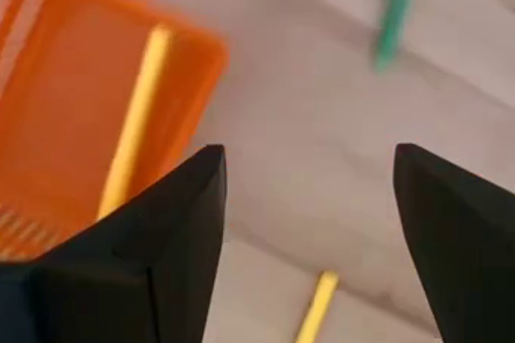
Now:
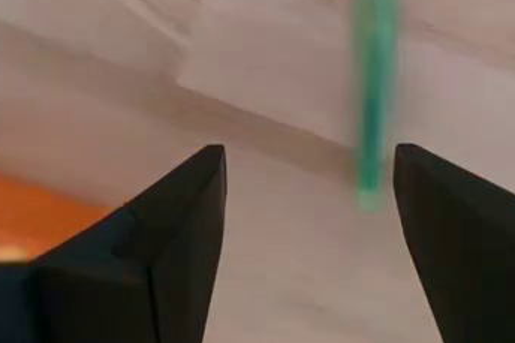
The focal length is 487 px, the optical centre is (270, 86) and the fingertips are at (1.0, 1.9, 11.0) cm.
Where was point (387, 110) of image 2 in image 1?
[405, 8]
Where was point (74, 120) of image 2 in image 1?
out of view
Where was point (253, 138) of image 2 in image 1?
[311, 12]
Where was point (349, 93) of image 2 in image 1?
out of view
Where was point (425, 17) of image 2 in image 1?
out of view
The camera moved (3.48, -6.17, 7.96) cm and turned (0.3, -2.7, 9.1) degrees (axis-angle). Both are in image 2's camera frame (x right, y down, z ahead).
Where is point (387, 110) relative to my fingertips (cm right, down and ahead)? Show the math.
Match in image 1: (405, 8)
Lens distortion: small
Without the rotation = (405, 8) rotated by (-0.3, 2.7, -9.1) degrees = (416, -13)
Shift in y = -13 - 110 = -123 px
Pixels from centre = -13 - 86 = -99 px
Depth = (focal length * move down - pixels from centre * move ahead) / shift = (487 * (-6.17) - (-99) * 7.96) / (-123) = (-3004.79 - (-788.04)) / (-123) = -2216.75 / (-123) = 18.0 cm
Right of the camera = (x - centre x) * depth / focal length = (387 - 270) * 18.0 / 487 = 4.3 cm
Down from the camera = (y - centre y) * depth / focal length = (110 - 86) * 18.0 / 487 = 0.9 cm
Offset = (right, down, depth) - fingertips = (4.3, 0.9, 18.0) - (1.0, 1.9, 11.0) = (3.3, -1.0, 7.0) cm
Between the fingers? no
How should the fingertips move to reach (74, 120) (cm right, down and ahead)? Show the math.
Match in image 1: out of view, so can't triangulate
Depth: about 18.6 cm
Right of the camera = (x - centre x) * depth / focal length = (74 - 270) * 18.6 / 487 = -7.5 cm
Down from the camera = (y - centre y) * depth / focal length = (120 - 86) * 18.6 / 487 = 1.3 cm
Offset = (right, down, depth) - fingertips = (-7.5, 1.3, 18.6) - (1.0, 1.9, 11.0) = (-8.5, -0.6, 7.6) cm
Between the fingers? no
